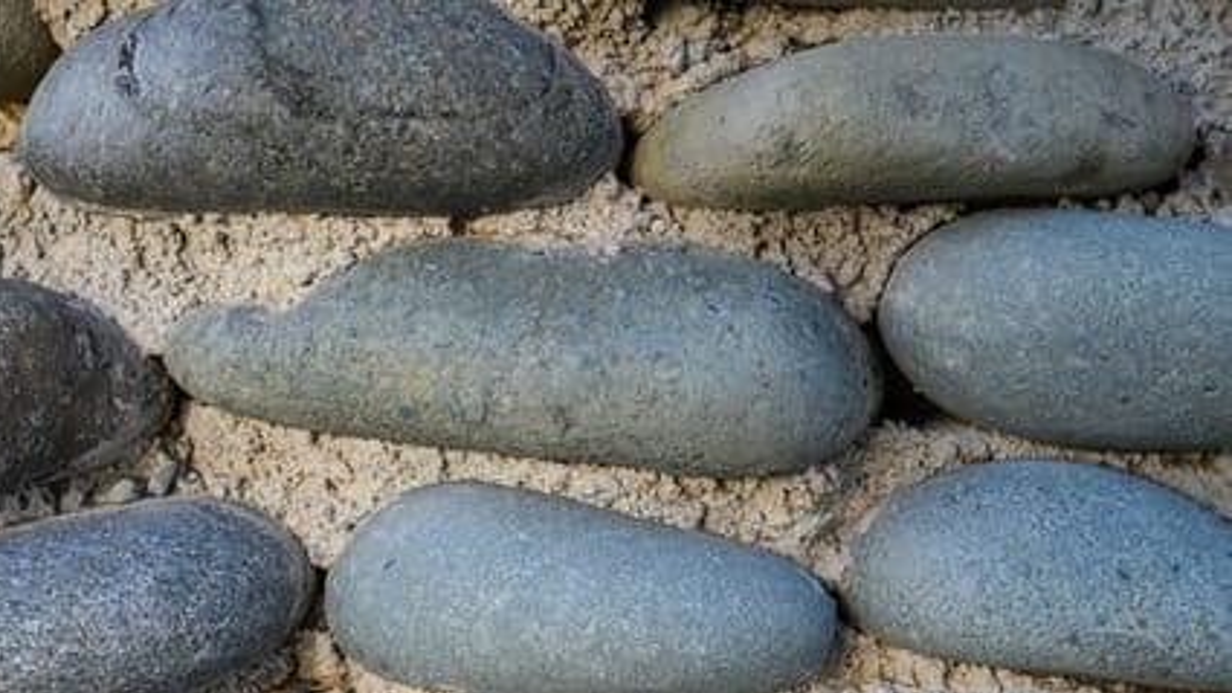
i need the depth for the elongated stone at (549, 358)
30.4 inches.
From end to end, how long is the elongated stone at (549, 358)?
9.1 inches.
